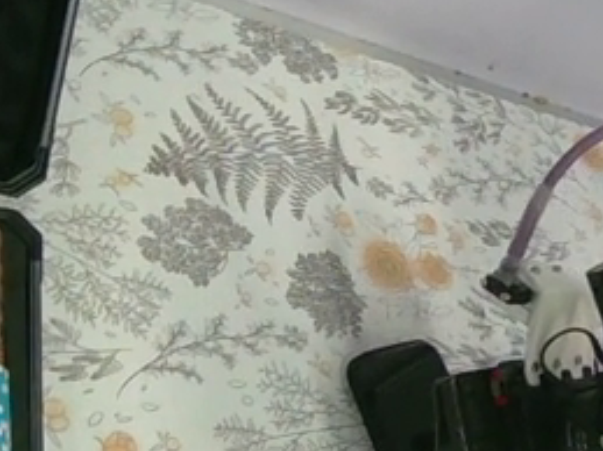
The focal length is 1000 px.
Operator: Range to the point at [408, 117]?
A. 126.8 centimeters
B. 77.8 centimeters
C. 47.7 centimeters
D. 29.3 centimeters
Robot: B. 77.8 centimeters
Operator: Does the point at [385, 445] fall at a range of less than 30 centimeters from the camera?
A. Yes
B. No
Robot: B. No
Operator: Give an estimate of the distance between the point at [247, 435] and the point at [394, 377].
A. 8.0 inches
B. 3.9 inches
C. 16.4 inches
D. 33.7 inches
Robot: B. 3.9 inches
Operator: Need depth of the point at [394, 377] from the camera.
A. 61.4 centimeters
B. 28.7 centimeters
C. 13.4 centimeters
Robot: A. 61.4 centimeters
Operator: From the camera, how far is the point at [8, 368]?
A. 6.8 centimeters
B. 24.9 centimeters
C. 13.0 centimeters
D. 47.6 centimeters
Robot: D. 47.6 centimeters
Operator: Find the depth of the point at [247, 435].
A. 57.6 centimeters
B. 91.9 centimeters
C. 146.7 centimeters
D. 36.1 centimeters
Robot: A. 57.6 centimeters
